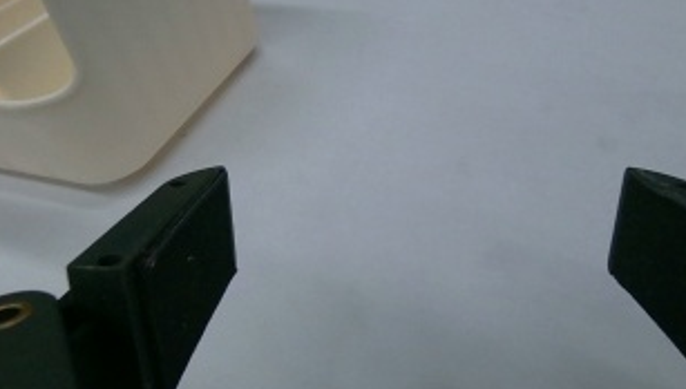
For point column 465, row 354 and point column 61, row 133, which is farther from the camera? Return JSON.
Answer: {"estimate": "point column 61, row 133"}
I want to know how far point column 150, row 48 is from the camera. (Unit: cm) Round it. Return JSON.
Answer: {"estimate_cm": 20}
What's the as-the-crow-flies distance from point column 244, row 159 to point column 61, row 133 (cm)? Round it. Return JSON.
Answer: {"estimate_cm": 7}
